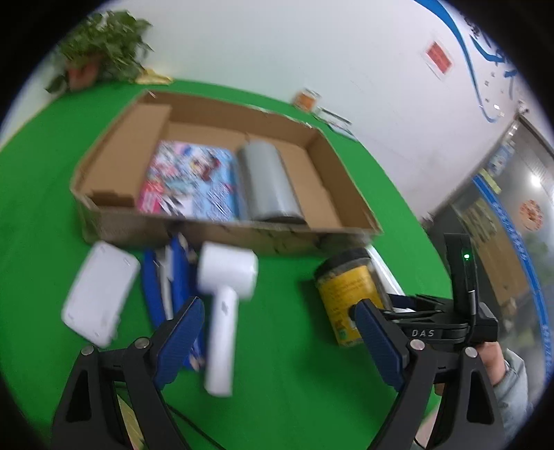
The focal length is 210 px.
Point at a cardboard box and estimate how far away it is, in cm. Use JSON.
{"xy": [108, 178], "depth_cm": 18.2}
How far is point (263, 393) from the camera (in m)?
0.185
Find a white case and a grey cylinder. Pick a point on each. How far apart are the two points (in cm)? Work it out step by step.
White case: at (118, 268), depth ≈ 18.0 cm
Grey cylinder: at (268, 199), depth ≈ 24.1 cm
Offset in the image plane ≈ 17.7 cm
Depth offset = 24.1 - 18.0 = 6.1 cm
Straight-line distance = √(offset in the image plane² + depth offset²) = √(17.7² + 6.1²) = 18.7 cm
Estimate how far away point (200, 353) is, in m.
0.181
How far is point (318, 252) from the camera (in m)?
0.318
